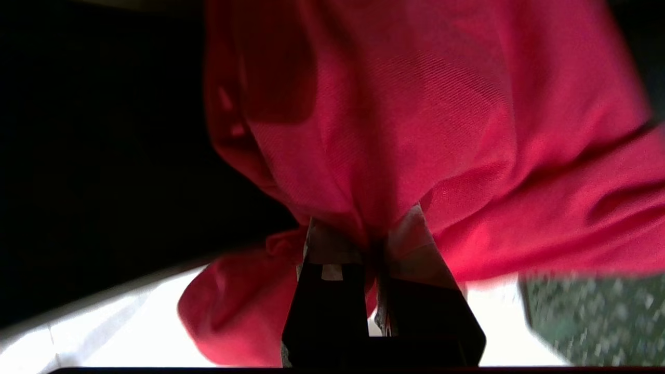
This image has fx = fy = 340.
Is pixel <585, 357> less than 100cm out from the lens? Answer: yes
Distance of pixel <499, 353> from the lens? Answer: It's 69.0cm away.
